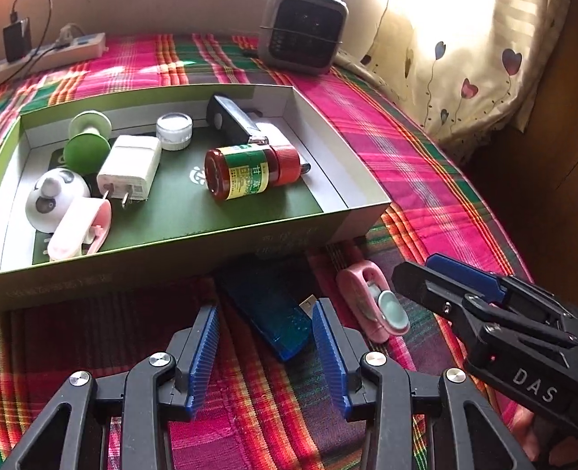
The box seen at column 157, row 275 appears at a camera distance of 11.8 cm.
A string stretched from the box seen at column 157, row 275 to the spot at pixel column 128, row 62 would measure 32.5 cm.
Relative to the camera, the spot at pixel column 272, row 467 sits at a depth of 9.0 cm.
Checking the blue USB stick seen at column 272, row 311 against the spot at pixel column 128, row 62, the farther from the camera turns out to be the spot at pixel column 128, row 62.
